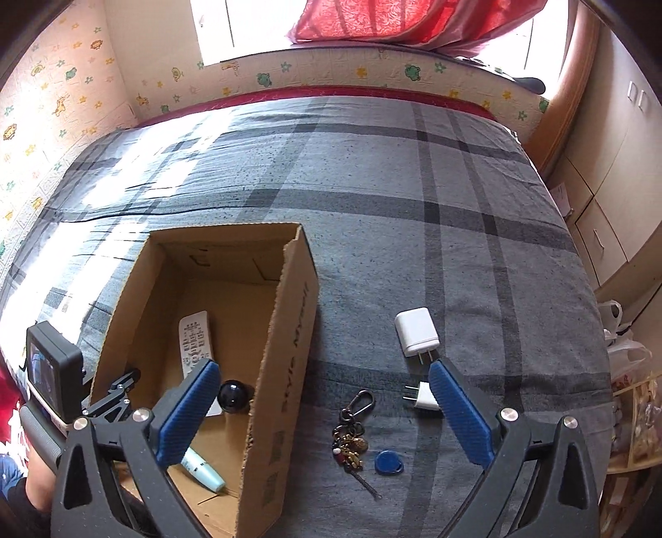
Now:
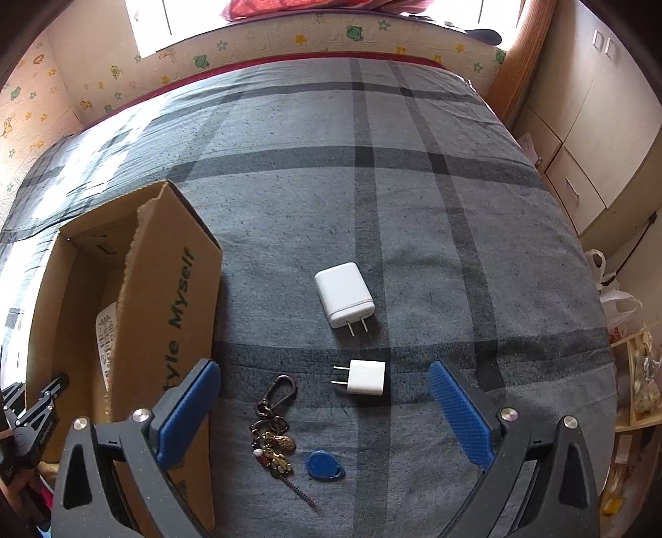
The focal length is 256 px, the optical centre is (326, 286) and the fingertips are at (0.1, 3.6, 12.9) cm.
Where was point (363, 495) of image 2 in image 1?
[414, 488]
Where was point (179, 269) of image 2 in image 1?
[301, 299]
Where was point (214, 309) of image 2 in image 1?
[312, 332]
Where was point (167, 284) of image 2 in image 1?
[295, 311]
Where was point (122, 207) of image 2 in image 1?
[240, 233]
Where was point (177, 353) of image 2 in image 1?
[293, 367]
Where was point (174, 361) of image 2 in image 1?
[291, 374]
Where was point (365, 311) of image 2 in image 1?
[432, 346]
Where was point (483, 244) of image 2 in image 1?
[519, 300]
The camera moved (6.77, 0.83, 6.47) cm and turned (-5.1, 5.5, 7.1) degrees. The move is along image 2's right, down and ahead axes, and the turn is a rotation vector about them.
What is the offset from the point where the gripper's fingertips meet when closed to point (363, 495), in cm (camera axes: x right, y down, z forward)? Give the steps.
Match in image 1: (414, 488)
Lens distortion: too large to triangulate
Depth ≈ 16.2 cm
Right of the camera ≈ 3.2 cm
Down from the camera ≈ 17.8 cm
From the fingertips = (right, down, depth) - fingertips = (3.2, 17.8, 16.2) - (0.1, 3.6, 12.9) = (3.1, 14.2, 3.3) cm
Between the fingers? no
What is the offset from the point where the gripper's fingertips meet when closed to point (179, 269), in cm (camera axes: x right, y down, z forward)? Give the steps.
Match in image 1: (301, 299)
Lens distortion: too large to triangulate
Depth ≈ 17.2 cm
Right of the camera ≈ -11.2 cm
Down from the camera ≈ -1.4 cm
From the fingertips = (right, down, depth) - fingertips = (-11.2, -1.4, 17.2) - (0.1, 3.6, 12.9) = (-11.3, -5.0, 4.3) cm
Between the fingers? no
